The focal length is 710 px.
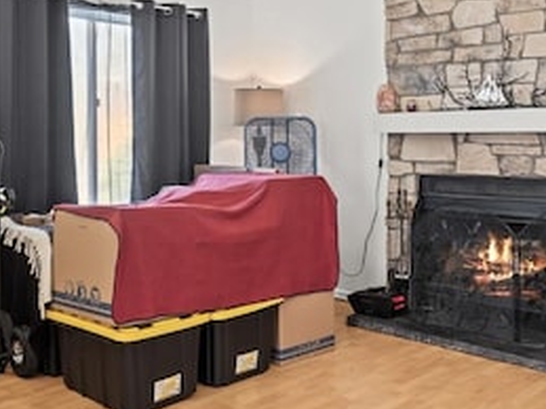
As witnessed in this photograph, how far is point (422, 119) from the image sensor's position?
4500 millimetres

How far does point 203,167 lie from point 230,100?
81 cm

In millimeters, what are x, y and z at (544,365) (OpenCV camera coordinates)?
(1412, 824, 3758)

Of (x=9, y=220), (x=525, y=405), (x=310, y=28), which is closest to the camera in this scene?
(x=525, y=405)

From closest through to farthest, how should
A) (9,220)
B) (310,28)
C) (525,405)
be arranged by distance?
(525,405) < (9,220) < (310,28)

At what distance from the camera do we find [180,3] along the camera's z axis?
5168 mm

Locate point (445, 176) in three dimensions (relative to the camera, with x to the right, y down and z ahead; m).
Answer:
(1.12, -0.19, 4.59)

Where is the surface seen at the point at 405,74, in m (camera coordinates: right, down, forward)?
(0.91, -0.89, 4.77)

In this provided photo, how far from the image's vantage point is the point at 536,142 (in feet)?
13.6

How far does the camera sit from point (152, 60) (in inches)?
194

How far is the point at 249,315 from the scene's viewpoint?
12.1 feet

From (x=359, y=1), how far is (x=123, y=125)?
75.5 inches

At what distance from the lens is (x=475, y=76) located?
4392 mm

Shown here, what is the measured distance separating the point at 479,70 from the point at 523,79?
11.9 inches

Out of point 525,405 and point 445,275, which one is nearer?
point 525,405

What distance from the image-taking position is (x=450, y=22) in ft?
14.8

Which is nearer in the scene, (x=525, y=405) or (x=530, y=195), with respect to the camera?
(x=525, y=405)

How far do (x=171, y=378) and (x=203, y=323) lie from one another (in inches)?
11.9

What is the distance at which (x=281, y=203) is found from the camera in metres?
3.87

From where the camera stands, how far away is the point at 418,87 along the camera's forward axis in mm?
4703

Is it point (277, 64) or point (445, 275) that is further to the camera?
point (277, 64)

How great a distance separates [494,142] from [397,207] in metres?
0.85

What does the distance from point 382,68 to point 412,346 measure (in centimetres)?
192
